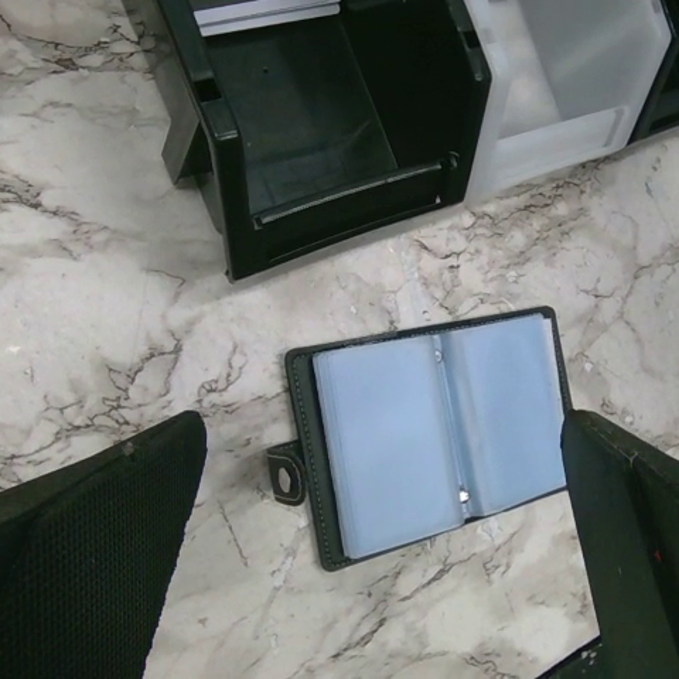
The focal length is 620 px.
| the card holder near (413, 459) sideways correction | Right 8 millimetres |
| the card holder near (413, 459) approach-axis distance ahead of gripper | 68 millimetres |
